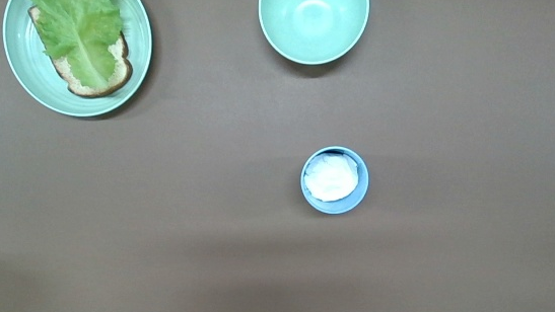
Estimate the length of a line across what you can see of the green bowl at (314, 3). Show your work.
Real span: about 13.5 cm
Edge pixels: (259, 13), (367, 13)
Span in pixels = 367 - 259 = 108 px
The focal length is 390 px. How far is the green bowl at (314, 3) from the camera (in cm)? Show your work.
Distance from the camera = focal length * real span / span in pixels = 390 * 13.5 / 108 = 48.8 cm
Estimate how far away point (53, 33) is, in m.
0.518
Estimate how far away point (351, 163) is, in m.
0.533
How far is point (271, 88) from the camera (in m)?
0.544
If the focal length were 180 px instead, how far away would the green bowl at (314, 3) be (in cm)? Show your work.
Distance from the camera = focal length * real span / span in pixels = 180 * 13.5 / 108 = 22.5 cm
